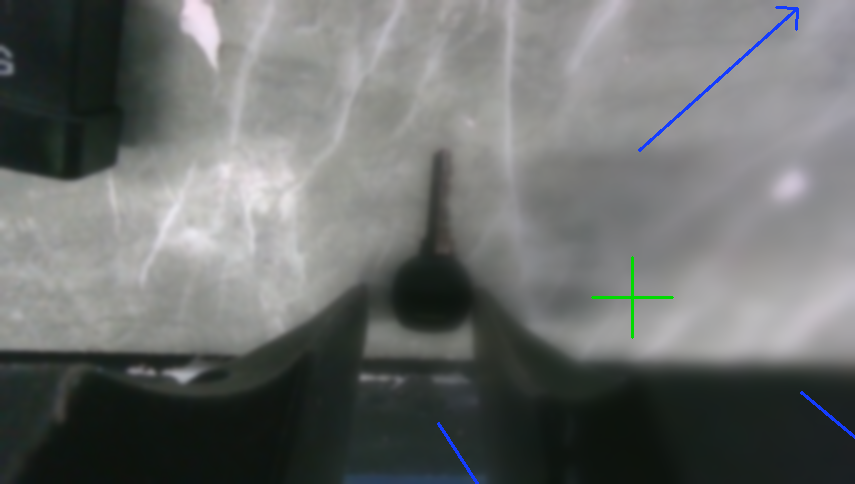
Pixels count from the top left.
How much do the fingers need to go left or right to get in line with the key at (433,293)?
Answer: 0.5 cm to the right
